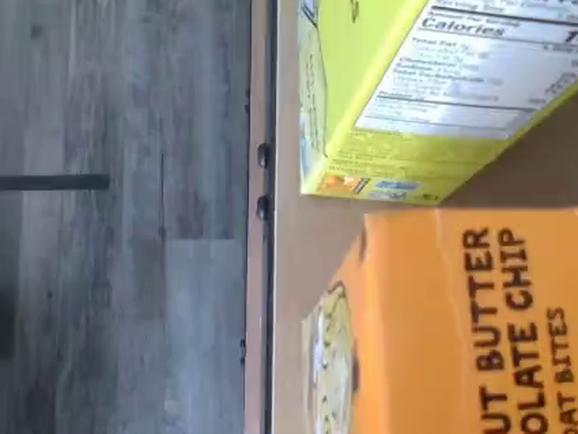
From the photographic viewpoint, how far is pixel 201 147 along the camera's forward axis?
3.420ft

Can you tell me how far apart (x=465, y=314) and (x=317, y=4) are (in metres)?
0.144

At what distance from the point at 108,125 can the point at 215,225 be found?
0.184 metres

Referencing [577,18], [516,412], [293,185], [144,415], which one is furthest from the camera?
[144,415]

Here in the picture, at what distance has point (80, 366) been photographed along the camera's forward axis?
96.4cm

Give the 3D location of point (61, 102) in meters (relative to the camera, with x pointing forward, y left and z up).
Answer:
(1.044, 0.283, 0.141)

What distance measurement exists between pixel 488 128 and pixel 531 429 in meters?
0.106

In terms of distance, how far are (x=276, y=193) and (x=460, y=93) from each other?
0.349 feet

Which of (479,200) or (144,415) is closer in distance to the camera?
(479,200)

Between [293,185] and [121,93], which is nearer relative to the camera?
[293,185]

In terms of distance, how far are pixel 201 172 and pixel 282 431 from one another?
79.1cm

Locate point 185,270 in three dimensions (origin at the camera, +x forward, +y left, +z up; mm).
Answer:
(1002, 127, -65)

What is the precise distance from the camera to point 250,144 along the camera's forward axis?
0.980 metres

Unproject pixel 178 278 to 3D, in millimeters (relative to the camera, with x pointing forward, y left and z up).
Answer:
(998, 134, -75)

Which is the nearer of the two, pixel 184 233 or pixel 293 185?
pixel 293 185

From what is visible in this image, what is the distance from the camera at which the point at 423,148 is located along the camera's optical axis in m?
0.225

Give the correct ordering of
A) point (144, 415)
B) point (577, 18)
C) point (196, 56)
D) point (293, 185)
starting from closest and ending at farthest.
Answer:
1. point (577, 18)
2. point (293, 185)
3. point (144, 415)
4. point (196, 56)

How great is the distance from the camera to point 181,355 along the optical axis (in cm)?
97.5

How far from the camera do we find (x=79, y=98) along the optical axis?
41.23 inches

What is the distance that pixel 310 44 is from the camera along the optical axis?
10.00 inches

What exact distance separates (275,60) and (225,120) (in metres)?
0.760

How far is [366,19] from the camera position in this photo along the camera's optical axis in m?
0.183

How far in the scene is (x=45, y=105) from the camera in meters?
1.042
